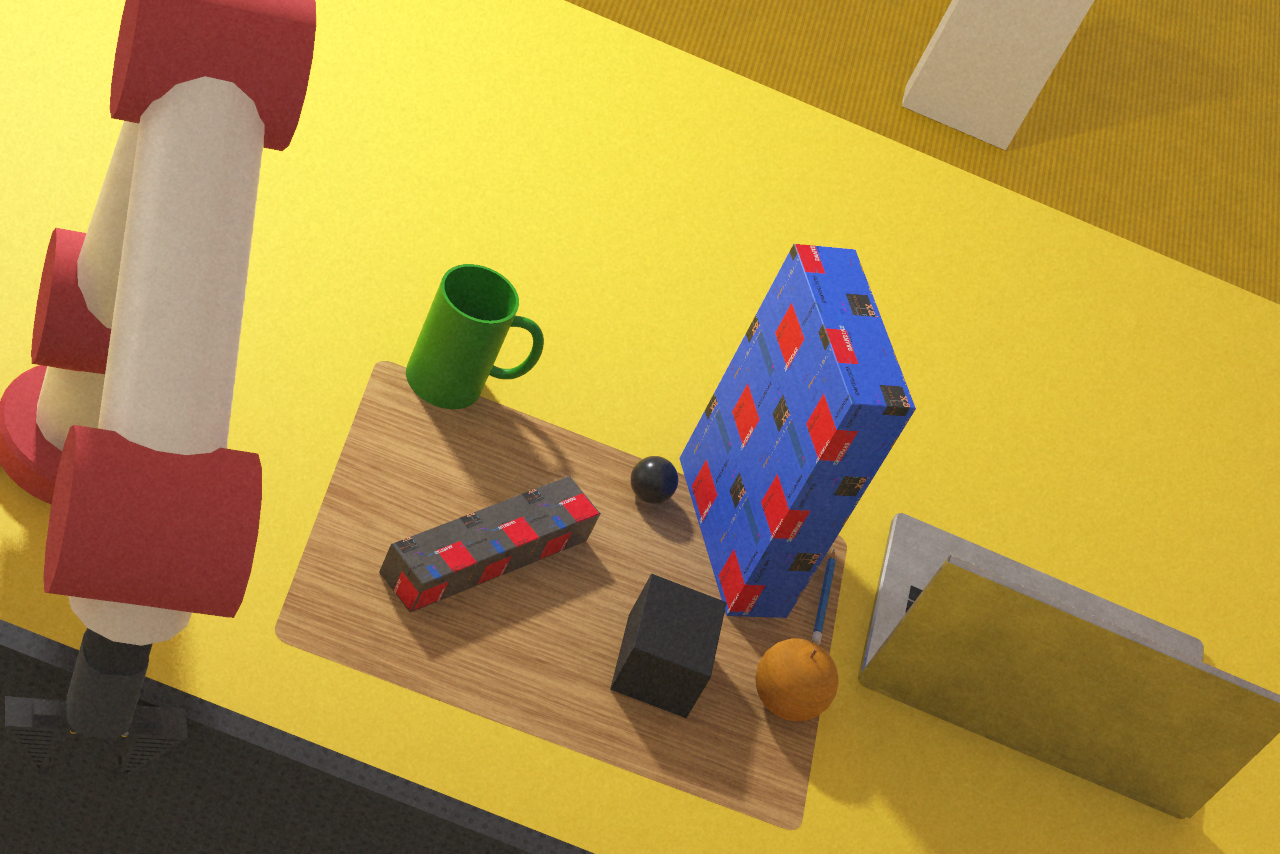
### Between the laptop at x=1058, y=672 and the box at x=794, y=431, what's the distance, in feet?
1

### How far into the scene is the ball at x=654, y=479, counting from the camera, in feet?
7

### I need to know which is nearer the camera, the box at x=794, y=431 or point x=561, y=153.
box at x=794, y=431

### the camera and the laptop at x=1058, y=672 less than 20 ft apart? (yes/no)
yes

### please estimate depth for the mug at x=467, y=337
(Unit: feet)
7

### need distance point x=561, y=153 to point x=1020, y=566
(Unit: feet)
2

